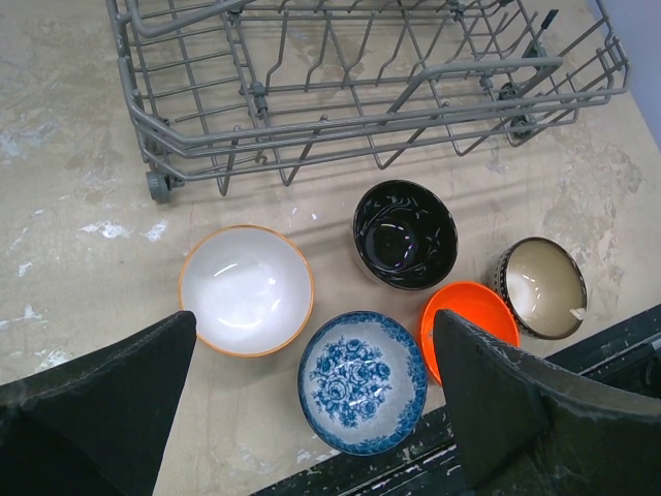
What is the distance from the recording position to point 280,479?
0.356 m

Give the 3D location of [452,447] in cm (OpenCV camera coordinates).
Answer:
(12.1, 20.3, 41.2)

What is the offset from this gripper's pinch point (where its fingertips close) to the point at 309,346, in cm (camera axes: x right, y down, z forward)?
(-1.4, 5.6, 19.3)

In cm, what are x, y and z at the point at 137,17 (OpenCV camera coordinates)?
(-10.9, -13.0, 22.0)

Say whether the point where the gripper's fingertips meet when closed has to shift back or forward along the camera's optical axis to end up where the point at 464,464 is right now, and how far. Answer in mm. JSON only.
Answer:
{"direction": "back", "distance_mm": 34}

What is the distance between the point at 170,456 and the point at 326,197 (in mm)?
285

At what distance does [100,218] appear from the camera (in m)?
0.363

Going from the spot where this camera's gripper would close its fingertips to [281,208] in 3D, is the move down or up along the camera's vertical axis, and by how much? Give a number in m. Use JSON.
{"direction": "up", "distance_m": 0.070}

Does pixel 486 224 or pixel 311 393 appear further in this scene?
pixel 486 224

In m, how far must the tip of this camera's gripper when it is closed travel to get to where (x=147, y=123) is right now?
0.174

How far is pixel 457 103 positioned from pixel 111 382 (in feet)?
1.791

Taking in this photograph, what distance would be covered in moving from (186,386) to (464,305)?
0.925 ft

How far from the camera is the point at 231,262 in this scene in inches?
14.44

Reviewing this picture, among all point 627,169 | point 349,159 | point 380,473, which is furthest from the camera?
point 627,169

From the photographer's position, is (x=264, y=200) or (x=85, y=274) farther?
(x=264, y=200)

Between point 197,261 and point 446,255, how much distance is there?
23.8cm

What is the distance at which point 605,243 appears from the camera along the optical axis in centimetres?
56.6

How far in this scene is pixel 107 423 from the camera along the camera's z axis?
9.0 cm

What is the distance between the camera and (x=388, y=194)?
409mm

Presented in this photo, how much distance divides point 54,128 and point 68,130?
0.039 feet

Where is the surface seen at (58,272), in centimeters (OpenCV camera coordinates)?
(-23.8, 1.8, 34.1)

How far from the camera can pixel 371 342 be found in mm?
392

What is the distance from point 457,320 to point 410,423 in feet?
0.843

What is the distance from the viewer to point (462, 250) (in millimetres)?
482

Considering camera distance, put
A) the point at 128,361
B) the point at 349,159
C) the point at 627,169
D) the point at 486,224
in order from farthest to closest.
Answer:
the point at 627,169, the point at 486,224, the point at 349,159, the point at 128,361

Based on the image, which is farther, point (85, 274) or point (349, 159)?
point (349, 159)

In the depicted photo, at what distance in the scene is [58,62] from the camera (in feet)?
1.271
